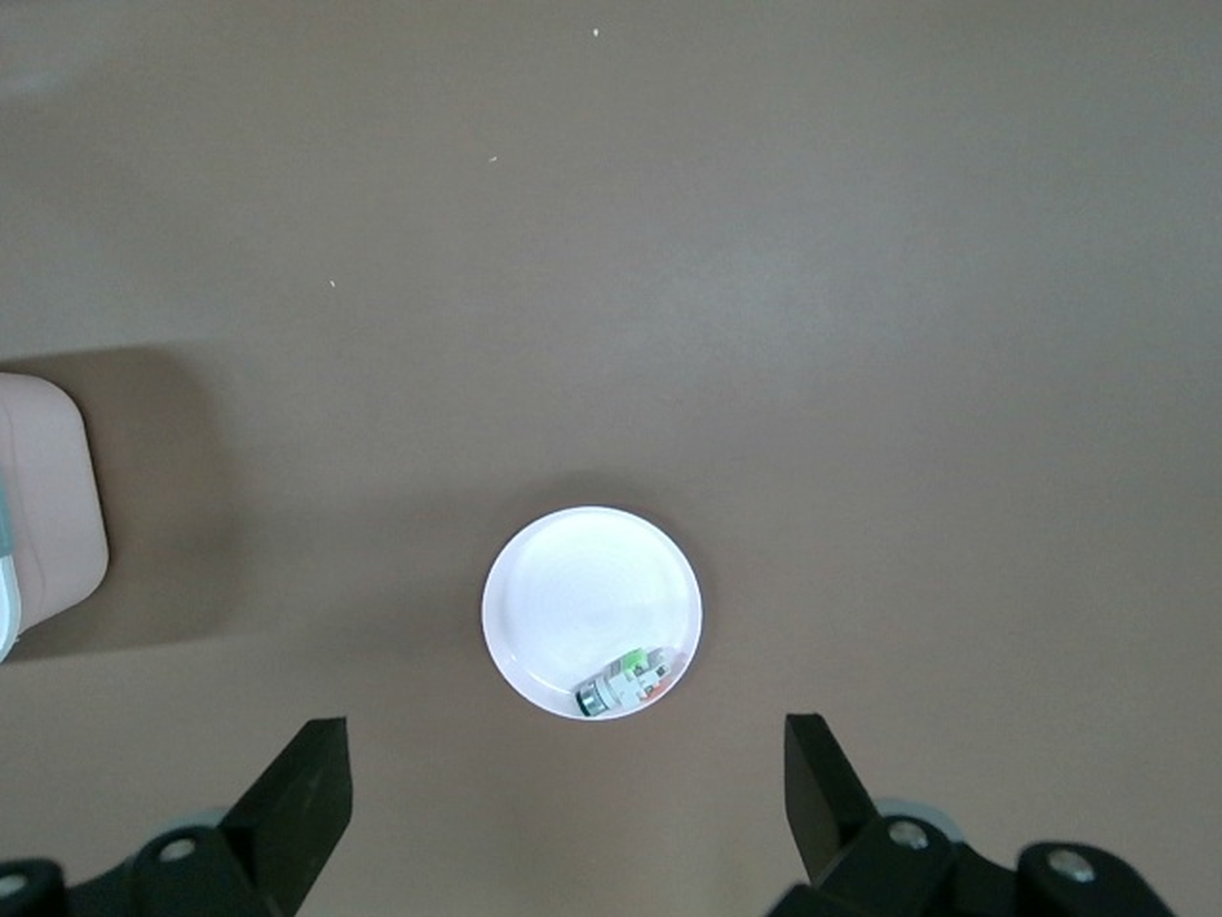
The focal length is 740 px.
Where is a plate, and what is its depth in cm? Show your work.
Pixel: (592, 583)
Endpoints: (484, 613), (701, 613)
Size in pixels = 701 - 484 = 217 px
Physical size: about 18.4 cm
Distance from the camera = focal length * physical size / size in pixels = 740 * 18.4 / 217 = 62.7 cm
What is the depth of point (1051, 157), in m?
0.590
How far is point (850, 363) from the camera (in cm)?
61.1
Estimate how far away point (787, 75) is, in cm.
58.6
